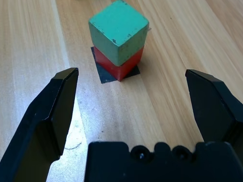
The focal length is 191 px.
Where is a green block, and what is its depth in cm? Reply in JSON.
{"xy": [119, 23], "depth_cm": 17.4}
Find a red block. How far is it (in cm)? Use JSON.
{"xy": [109, 63], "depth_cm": 21.0}
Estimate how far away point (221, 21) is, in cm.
26.4
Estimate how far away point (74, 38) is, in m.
0.26
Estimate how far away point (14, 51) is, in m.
0.24
